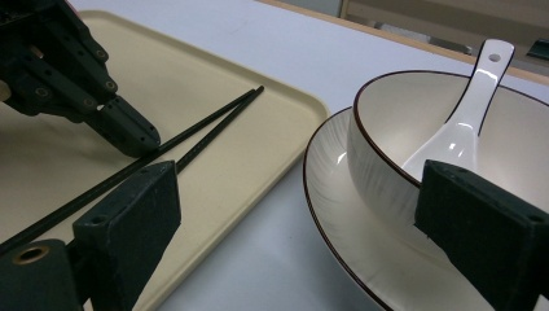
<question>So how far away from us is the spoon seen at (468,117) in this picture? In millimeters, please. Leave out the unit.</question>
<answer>157</answer>
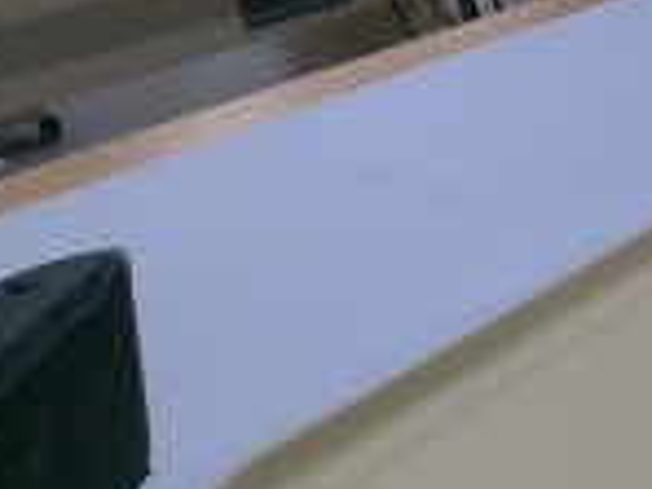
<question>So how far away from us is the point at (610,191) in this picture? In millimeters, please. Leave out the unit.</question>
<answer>351</answer>
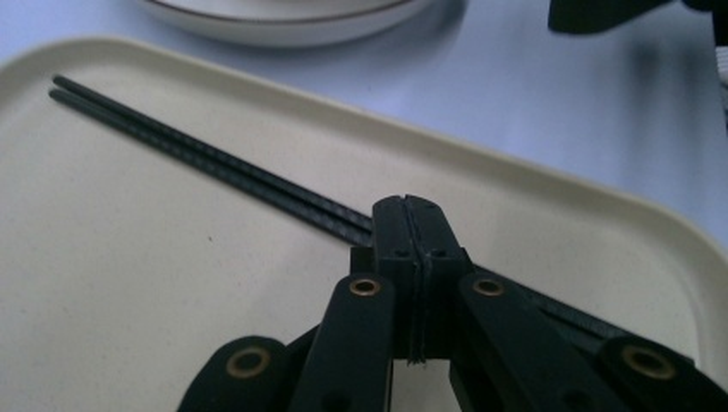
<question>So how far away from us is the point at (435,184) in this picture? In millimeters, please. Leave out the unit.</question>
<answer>133</answer>
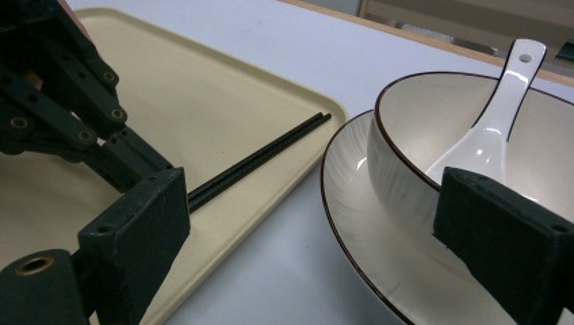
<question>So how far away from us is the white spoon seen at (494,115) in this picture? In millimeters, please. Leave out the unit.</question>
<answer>155</answer>
